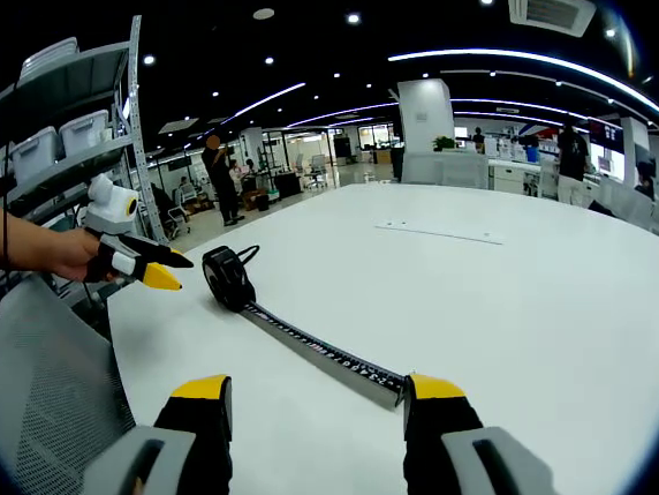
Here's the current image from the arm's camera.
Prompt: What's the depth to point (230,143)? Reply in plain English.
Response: Close to 5394 millimetres.

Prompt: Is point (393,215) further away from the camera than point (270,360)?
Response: Yes

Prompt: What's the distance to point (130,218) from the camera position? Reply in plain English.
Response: Depth: 267 millimetres.

